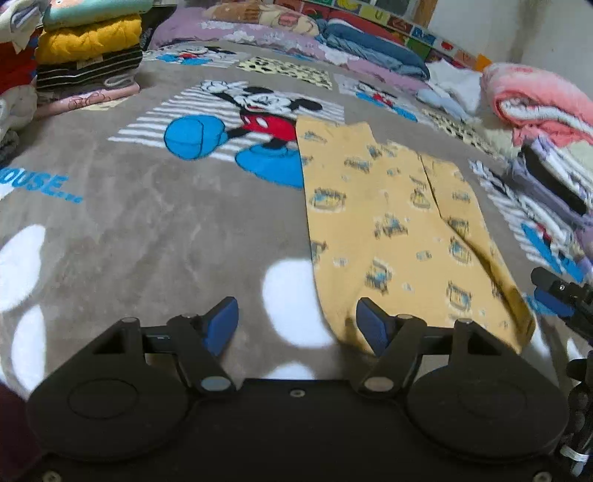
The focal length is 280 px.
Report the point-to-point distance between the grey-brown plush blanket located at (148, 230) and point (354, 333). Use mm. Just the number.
161
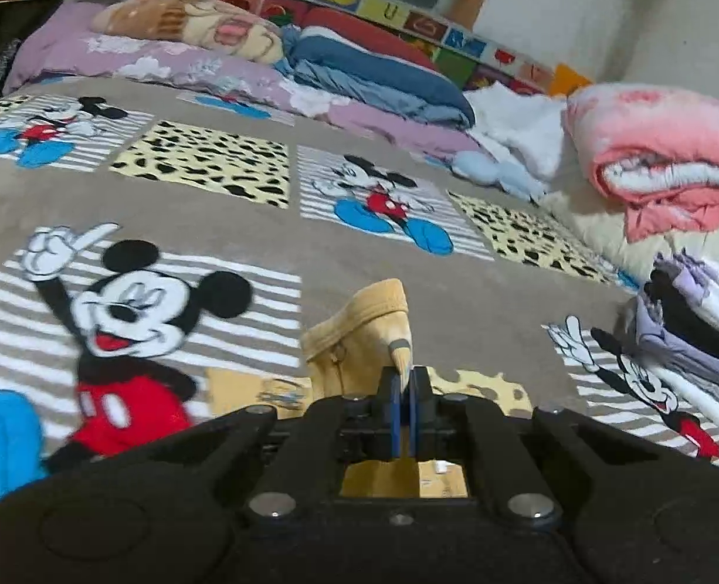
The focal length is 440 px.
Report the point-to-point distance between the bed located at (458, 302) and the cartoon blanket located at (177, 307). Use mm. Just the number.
312
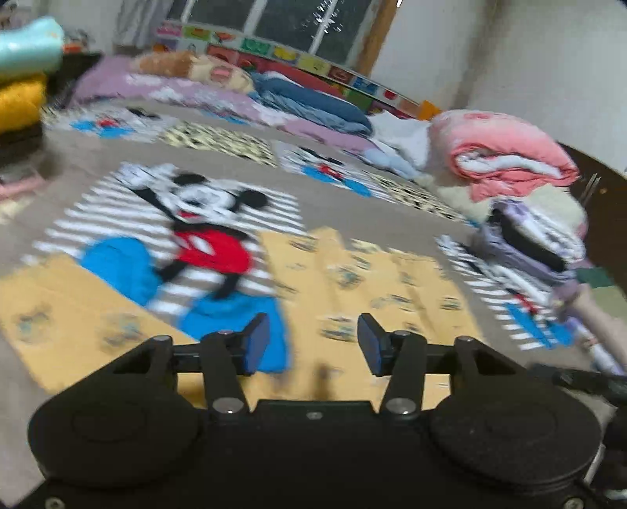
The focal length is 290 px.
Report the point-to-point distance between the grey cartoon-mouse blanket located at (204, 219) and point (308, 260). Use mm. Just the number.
131
